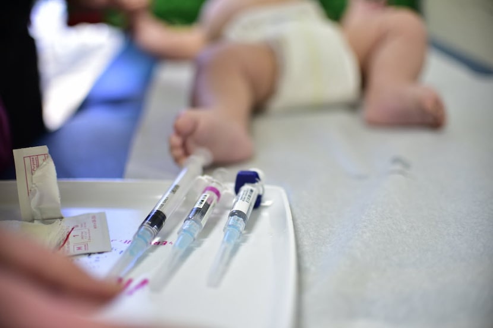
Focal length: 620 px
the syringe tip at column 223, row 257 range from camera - 388 millimeters
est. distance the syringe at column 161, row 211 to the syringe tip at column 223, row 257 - 60 millimeters
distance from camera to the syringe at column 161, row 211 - 421 millimeters
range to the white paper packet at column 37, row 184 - 415 millimeters
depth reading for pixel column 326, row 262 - 401 millimeters
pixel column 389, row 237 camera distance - 418 millimeters
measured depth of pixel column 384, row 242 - 413 millimeters
